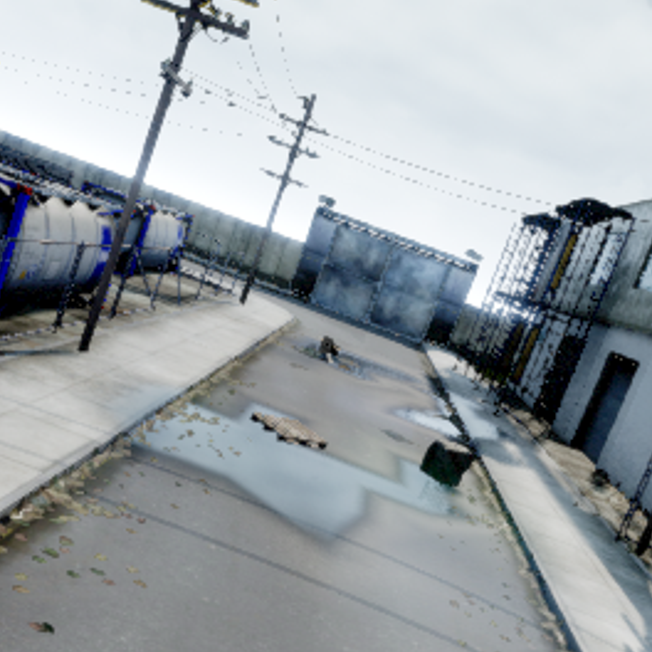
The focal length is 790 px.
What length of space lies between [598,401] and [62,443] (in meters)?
23.2

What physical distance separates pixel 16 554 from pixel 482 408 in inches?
991

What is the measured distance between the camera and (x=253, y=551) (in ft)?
35.0

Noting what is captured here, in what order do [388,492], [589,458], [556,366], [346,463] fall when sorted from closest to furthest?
[388,492]
[346,463]
[589,458]
[556,366]

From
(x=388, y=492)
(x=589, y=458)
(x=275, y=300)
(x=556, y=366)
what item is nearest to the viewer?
(x=388, y=492)

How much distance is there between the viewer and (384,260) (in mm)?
54080

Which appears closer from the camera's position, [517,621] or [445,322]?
[517,621]

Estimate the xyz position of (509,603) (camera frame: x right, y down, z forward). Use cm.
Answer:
(289, 438, 1219)

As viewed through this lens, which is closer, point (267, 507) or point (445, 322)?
point (267, 507)

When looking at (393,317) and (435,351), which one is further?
(393,317)

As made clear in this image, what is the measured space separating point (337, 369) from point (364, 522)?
15.9 meters

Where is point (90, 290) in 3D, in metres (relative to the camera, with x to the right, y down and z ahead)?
(-6.62, -0.94, 22.30)

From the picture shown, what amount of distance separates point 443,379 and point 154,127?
75.4 feet

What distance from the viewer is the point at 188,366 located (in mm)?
19630

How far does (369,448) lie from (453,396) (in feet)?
45.0

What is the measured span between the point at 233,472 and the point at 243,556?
3278 millimetres

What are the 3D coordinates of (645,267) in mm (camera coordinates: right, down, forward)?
(11870, -2062, 29409)

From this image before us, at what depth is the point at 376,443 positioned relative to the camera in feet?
64.8

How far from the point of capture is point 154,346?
20448 millimetres

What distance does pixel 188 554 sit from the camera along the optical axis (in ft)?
32.4

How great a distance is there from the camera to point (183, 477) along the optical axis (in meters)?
12.5

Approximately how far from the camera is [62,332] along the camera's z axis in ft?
60.3

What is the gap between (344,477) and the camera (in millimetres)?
15724
